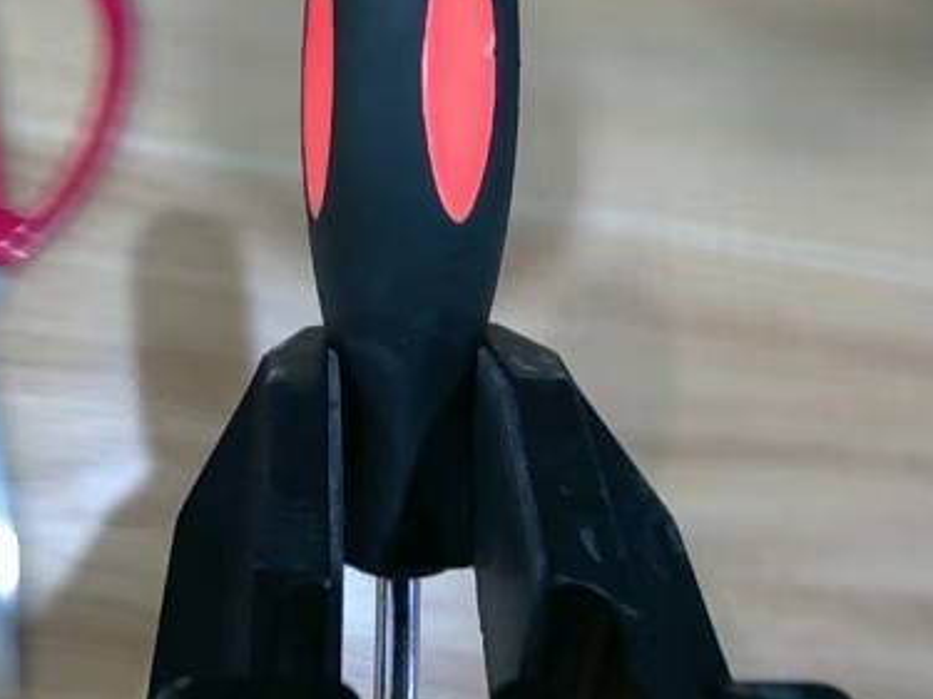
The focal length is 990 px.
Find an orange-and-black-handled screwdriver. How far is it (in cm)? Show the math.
Pixel: (414, 43)
Opposite edges: (307, 192), (508, 192)
Size in the image = 508 - 307 = 201 px
Real size ~ 2.4 cm
Distance from the camera = focal length * real size / size in the image = 990 * 2.4 / 201 = 11.8 cm
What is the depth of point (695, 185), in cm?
24.1
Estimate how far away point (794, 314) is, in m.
0.236
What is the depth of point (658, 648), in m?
0.075
